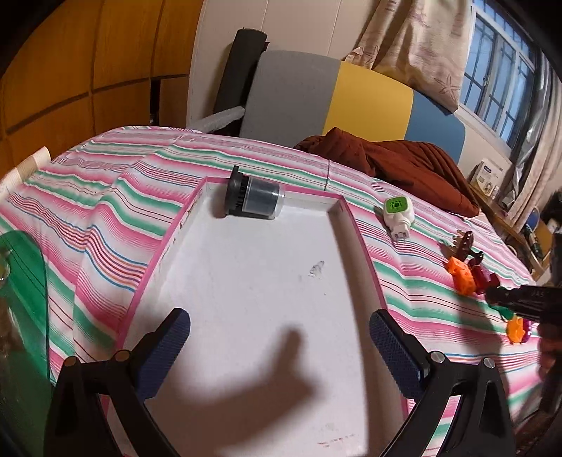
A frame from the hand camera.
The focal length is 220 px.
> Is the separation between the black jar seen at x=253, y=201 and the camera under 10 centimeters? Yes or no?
no
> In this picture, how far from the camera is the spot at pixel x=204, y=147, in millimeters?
397 millimeters
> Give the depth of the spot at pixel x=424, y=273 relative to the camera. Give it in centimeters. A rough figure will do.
24 centimeters
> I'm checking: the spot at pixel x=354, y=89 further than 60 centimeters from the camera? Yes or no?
yes
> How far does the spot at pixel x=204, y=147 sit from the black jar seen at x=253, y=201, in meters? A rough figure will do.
0.26 meters
